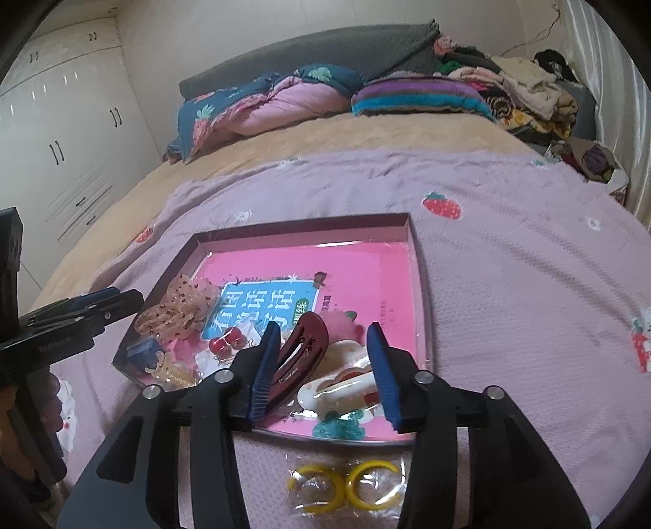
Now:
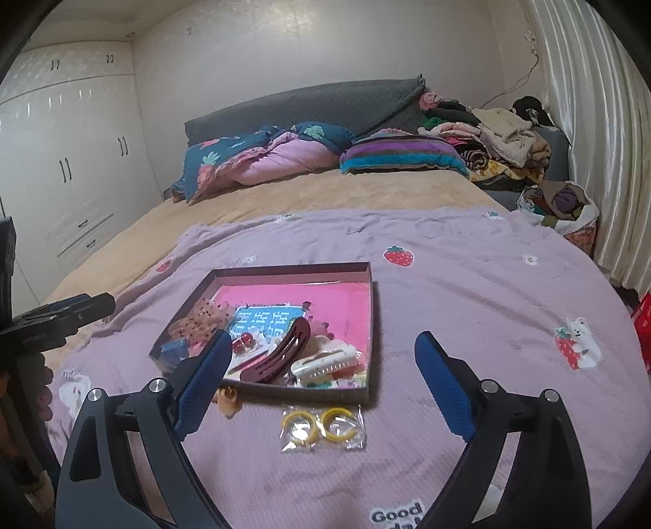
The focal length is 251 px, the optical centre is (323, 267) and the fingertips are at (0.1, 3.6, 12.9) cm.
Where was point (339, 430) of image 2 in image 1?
[376, 494]
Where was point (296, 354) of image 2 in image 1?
[307, 371]
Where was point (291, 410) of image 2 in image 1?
[301, 464]
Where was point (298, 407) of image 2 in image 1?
[312, 458]
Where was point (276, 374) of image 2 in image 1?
[278, 401]
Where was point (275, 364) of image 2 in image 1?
[276, 385]
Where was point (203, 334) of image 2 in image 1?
[175, 330]
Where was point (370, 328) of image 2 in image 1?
[418, 318]
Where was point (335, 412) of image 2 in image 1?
[370, 467]
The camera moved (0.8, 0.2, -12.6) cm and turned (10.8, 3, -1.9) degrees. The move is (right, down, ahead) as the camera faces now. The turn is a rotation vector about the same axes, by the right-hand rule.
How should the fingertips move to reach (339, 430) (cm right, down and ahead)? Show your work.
Same point in image 1: (376, 494)
Lens distortion: too large to triangulate
Depth by eye ≈ 20.9 cm
Right of the camera ≈ 1.6 cm
Down from the camera ≈ 16.1 cm
Offset = (right, down, depth) - fingertips = (1.6, 16.1, 20.9) - (0.1, 3.6, 12.9) = (1.5, 12.5, 8.0) cm
Between the fingers? no
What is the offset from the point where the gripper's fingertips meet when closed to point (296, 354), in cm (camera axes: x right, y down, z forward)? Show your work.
Same point in image 1: (307, 371)
Lens distortion: small
Without the rotation = (307, 371) rotated by (-10.8, -3, 1.9) degrees = (287, 432)
Disparity in y = 432 - 354 = 78 px
Pixels from centre = 432 - 267 = 165 px
Depth = (focal length * move down - pixels from centre * move ahead) / disparity = (251 * 0.2 - 165 * (-12.6)) / 78 = (50.2 - (-2079)) / 78 = 2129.2 / 78 = 27.3 cm
Right of the camera ≈ -3.1 cm
Down from the camera ≈ 10.0 cm
Offset = (right, down, depth) - fingertips = (-3.1, 10.0, 27.3) - (0.1, 3.6, 12.9) = (-3.2, 6.4, 14.4) cm
Between the fingers? no
